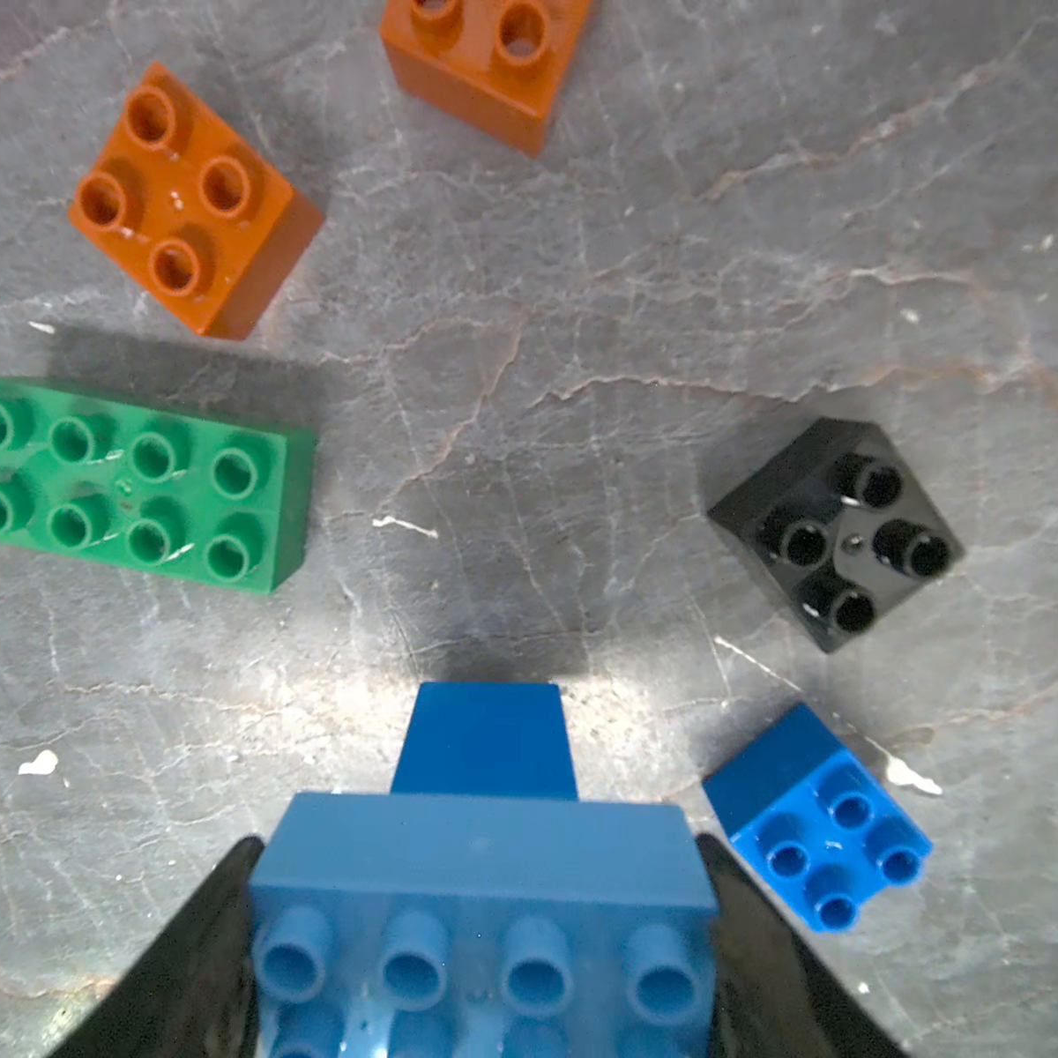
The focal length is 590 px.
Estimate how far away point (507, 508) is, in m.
0.137
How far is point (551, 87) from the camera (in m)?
0.102
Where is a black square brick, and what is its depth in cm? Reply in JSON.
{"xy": [840, 537], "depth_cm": 11.5}
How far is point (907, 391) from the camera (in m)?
0.127
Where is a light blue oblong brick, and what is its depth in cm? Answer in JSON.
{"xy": [482, 851], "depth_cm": 8.3}
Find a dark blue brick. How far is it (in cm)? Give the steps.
Location: (486, 742)
Endpoints: (406, 736), (569, 742)
Size in the image = √((569 - 406)² + (742 - 736)²) = 163 px
Real size ≈ 3.2 cm
Distance from the camera = focal length × real size / size in the image = 590 × 3.2 / 163 = 11.6 cm
